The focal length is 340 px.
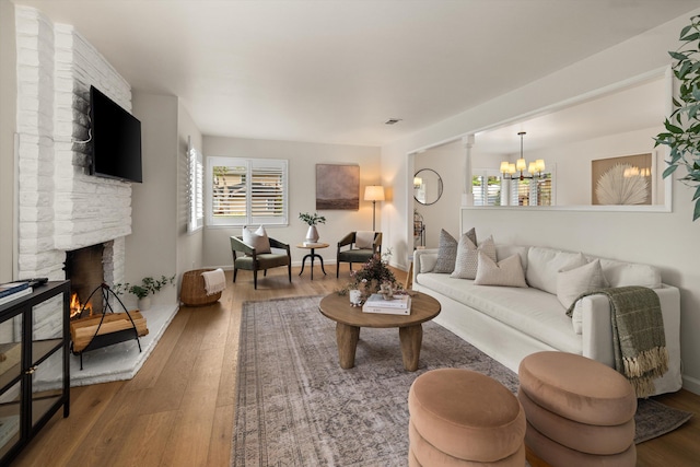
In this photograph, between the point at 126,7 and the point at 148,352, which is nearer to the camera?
the point at 126,7

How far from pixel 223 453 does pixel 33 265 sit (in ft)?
6.04

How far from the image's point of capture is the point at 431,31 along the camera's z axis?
255cm

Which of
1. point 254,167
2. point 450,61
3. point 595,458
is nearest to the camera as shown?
point 595,458

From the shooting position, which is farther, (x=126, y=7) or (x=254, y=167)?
(x=254, y=167)

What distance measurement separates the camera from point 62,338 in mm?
1937

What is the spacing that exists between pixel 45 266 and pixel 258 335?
67.4 inches

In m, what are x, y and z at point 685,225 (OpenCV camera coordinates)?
(2.29, -0.05, 2.33)

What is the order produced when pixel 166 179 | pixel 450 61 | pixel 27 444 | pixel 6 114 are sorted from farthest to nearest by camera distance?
pixel 166 179
pixel 450 61
pixel 6 114
pixel 27 444

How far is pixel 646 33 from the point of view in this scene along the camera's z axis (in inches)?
99.7

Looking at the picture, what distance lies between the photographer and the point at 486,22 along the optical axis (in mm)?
2420

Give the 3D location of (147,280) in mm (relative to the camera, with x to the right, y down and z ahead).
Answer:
(-2307, 535, 3877)

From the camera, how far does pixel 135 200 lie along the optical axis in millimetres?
3865

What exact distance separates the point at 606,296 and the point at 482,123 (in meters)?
2.83

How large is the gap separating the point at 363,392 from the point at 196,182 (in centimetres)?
436

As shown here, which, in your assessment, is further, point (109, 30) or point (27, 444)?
point (109, 30)

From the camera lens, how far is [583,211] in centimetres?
306

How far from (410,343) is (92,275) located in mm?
3005

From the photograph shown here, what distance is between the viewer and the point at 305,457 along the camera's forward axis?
167cm

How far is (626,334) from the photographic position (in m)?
2.00

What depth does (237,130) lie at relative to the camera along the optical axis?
19.4 feet

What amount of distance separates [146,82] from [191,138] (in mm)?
1455

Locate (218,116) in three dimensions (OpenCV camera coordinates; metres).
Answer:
(-1.92, -1.71, 4.98)
